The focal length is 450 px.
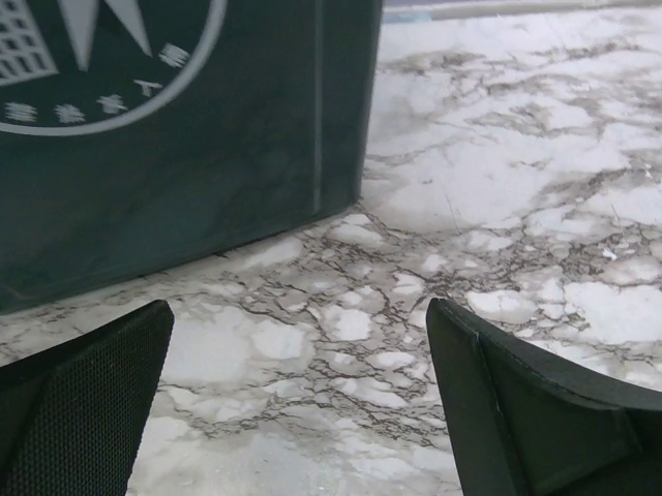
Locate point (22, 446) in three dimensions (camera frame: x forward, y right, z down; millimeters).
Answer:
(74, -53, 34)

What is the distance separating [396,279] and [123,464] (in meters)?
0.20

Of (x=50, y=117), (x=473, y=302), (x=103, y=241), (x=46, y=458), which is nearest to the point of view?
(x=46, y=458)

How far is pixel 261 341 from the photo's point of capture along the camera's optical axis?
0.26 meters

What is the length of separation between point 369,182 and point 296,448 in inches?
7.60

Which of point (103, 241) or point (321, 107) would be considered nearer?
point (321, 107)

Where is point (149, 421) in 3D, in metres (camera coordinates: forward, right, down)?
(0.239, -0.099, 0.094)

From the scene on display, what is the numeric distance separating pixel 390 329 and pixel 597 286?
13.1 centimetres

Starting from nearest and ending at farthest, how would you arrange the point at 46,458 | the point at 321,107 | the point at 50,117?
the point at 46,458
the point at 50,117
the point at 321,107

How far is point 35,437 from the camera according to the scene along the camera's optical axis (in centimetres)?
7.7

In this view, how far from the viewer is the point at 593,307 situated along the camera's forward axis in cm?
26.9

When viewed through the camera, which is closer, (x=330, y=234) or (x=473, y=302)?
(x=473, y=302)

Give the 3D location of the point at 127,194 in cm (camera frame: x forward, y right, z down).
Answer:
(22.4, -10.3, -2.7)

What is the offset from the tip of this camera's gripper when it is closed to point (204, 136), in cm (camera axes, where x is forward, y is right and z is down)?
(6.2, -4.9, -7.3)

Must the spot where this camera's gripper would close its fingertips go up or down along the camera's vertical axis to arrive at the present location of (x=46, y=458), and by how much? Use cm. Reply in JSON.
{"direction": "down", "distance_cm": 1.9}

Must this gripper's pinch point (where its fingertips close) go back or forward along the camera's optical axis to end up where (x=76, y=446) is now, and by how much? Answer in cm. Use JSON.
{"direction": "back", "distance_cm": 5.8}

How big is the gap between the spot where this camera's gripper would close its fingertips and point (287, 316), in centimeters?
12.7

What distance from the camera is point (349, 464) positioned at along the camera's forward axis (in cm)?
22.3

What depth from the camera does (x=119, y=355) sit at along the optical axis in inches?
4.35

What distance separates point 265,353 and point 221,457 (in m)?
0.06

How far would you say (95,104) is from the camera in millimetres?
178

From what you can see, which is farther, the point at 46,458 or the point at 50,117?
the point at 50,117

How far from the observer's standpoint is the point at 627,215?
1.012 feet

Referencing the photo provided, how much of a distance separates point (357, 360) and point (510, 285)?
107 millimetres

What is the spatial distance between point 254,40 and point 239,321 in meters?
0.16

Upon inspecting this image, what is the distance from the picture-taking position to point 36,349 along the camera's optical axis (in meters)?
0.27

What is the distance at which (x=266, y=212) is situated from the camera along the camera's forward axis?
27.7cm
